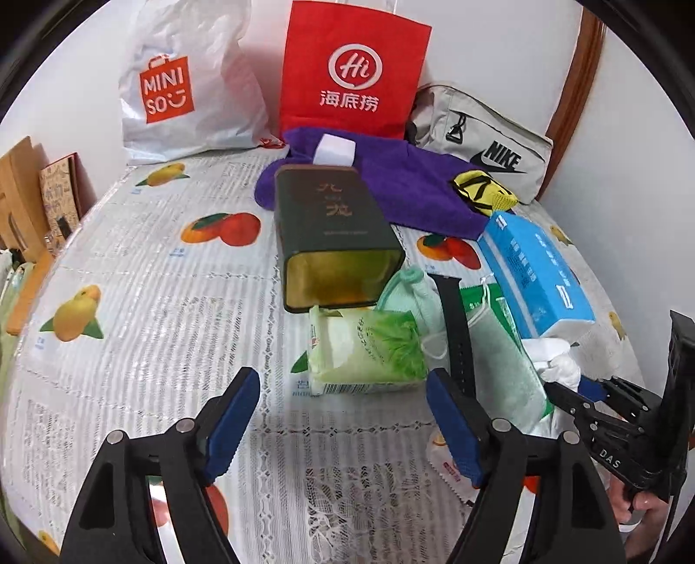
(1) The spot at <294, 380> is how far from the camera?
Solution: 164 millimeters.
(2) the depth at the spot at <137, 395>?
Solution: 131 millimeters.
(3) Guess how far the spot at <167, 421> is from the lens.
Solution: 128 millimeters.
